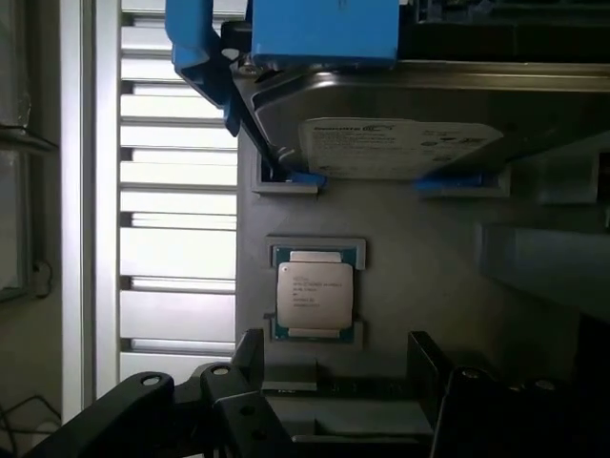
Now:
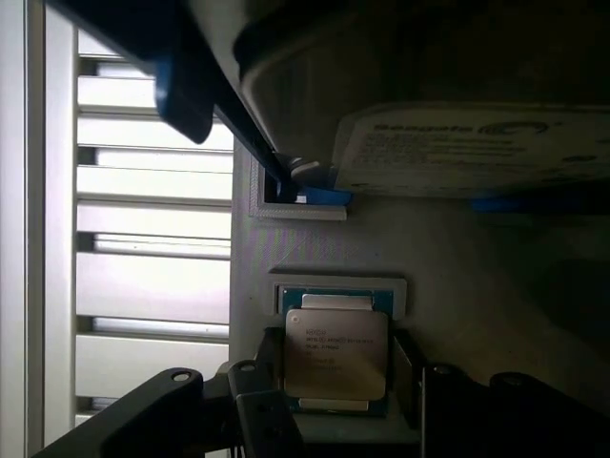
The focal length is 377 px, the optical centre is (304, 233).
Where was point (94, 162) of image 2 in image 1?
[132, 159]
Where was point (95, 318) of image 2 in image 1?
[133, 277]
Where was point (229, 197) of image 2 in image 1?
[233, 182]
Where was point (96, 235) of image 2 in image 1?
[134, 214]
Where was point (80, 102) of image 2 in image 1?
[122, 114]
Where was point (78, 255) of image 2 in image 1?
[121, 229]
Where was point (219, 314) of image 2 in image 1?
[228, 272]
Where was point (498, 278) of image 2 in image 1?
[435, 237]
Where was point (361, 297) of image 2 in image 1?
[333, 253]
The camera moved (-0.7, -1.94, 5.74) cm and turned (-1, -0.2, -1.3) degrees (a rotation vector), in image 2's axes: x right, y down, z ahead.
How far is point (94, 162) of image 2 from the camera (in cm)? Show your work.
Same point in image 1: (132, 159)
Lens distortion: small
With the camera's turn undone = (132, 159) rotated by (1, 0.2, 1.3) degrees = (135, 148)
Parallax in x = 135 - 94 = 41 px
Pixels from centre = 135 - 304 = -169 px
Depth = (focal length * move right - pixels from centre * move ahead) / parallax = (377 * (-0.7) - (-169) * 5.74) / 41 = (-263.9 - (-970.06)) / 41 = 706.16 / 41 = 17.2 cm
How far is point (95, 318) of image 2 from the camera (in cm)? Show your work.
Same point in image 1: (133, 277)
Lens distortion: small
With the camera's turn undone = (133, 277) rotated by (1, 0.2, 1.3) degrees = (134, 266)
Parallax in y = 266 - 318 = -52 px
Pixels from centre = 266 - 233 = 33 px
Depth = (focal length * move down - pixels from centre * move ahead) / parallax = (377 * (-1.94) - 33 * 5.74) / (-52) = (-731.38 - 189.42) / (-52) = -920.8 / (-52) = 17.7 cm
